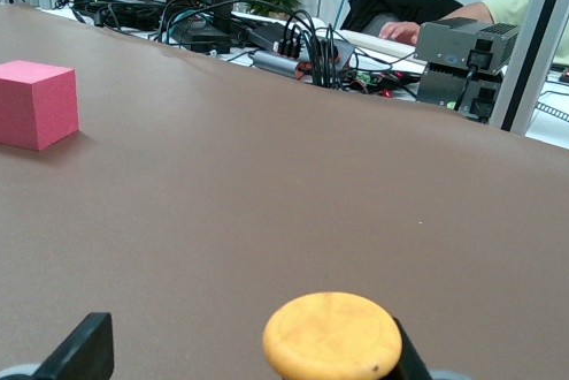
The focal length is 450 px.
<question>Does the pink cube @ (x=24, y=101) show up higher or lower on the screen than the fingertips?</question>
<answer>The pink cube @ (x=24, y=101) is higher in the picture.</answer>
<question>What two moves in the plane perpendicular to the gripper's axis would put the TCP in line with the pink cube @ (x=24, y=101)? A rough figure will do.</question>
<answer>Go 19 cm left and 10 cm up.</answer>
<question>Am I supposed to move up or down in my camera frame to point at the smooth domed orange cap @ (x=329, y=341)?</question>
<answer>It's up.</answer>
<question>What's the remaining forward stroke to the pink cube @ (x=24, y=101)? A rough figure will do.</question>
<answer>Close to 20 cm.</answer>
